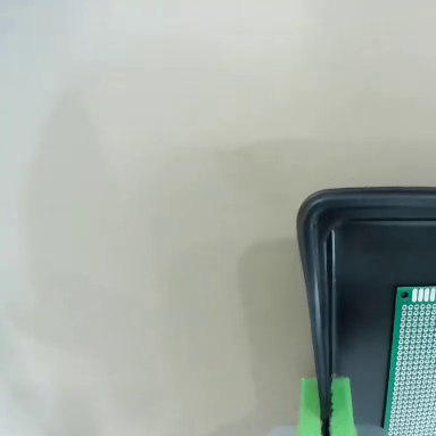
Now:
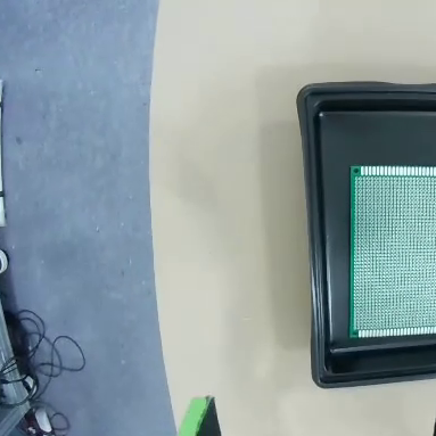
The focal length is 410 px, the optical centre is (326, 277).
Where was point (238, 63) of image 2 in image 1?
out of view
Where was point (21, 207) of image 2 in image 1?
out of view
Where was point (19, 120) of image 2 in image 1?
out of view
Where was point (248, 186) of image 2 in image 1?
out of view
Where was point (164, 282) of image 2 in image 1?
out of view
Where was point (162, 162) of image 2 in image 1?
out of view
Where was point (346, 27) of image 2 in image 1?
out of view
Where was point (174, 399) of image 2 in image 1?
out of view
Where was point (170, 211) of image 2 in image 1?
out of view
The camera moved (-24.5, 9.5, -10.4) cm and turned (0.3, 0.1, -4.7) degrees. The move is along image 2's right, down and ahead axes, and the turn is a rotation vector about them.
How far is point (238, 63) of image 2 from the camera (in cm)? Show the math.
Same point in image 1: out of view, so can't triangulate
Depth by eye ≈ 22.4 cm
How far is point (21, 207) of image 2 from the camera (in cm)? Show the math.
Same point in image 1: out of view, so can't triangulate
Depth by eye ≈ 105.1 cm
